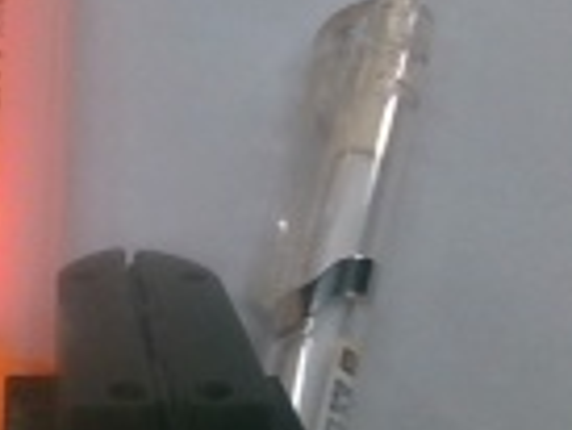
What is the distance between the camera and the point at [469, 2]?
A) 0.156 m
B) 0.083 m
A
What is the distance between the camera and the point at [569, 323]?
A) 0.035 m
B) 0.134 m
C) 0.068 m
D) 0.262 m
B
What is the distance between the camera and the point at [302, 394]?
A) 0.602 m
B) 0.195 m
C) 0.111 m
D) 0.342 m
C
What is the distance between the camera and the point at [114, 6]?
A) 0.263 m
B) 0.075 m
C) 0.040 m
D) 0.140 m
D
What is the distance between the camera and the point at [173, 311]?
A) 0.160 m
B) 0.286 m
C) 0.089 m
C
